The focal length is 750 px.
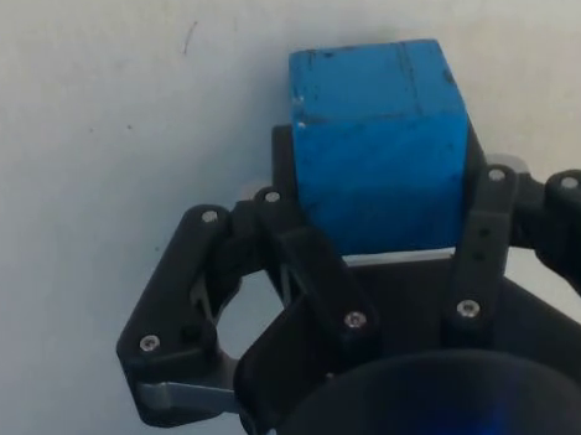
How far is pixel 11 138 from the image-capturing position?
0.302m

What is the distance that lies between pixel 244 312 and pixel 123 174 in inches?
3.63

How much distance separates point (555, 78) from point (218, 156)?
13.3 cm

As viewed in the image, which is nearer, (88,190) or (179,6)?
(179,6)

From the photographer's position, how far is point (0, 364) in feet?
1.236

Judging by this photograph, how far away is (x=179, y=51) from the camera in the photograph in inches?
11.08

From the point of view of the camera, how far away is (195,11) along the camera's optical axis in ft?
0.897

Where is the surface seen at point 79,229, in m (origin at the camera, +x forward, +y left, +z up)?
(0.328, 0.092, -0.005)

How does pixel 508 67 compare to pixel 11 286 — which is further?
pixel 11 286

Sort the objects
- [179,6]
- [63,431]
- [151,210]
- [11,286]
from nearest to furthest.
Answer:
[179,6]
[151,210]
[11,286]
[63,431]

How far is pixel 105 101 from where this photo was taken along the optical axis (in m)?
0.292

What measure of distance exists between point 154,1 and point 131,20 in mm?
11

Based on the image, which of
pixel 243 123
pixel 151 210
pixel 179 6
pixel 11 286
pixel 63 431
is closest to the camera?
pixel 179 6

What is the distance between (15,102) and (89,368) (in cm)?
14.9

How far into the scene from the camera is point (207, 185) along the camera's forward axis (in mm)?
316

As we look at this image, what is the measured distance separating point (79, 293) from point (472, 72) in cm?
19.9

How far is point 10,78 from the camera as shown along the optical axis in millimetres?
287

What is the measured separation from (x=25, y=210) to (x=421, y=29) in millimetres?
179

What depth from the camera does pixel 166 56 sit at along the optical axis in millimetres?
283

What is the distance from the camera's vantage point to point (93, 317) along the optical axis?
0.359 meters

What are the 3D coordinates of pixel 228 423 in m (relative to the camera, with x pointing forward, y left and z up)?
(0.406, 0.034, -0.112)

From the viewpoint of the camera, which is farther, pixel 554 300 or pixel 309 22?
pixel 554 300

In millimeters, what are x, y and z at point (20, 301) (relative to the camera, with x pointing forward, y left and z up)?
(352, 127, -40)
